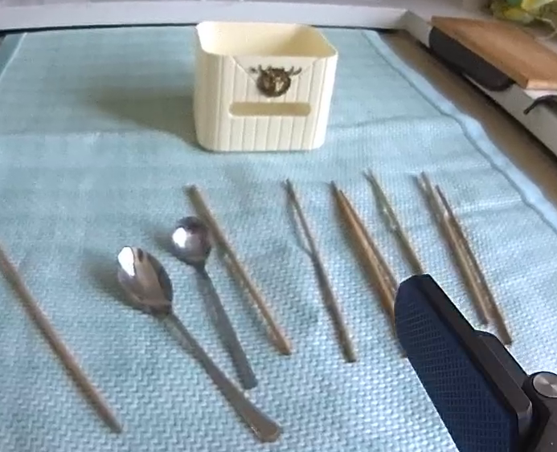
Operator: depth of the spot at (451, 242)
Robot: I'd estimate 51.5 cm.
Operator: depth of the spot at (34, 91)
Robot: I'd estimate 67.5 cm.
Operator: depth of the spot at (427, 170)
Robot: I'd estimate 62.8 cm.
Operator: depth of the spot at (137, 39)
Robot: I'd estimate 86.0 cm.
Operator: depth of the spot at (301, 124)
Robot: I'd estimate 60.0 cm.
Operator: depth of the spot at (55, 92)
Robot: I'd estimate 67.8 cm.
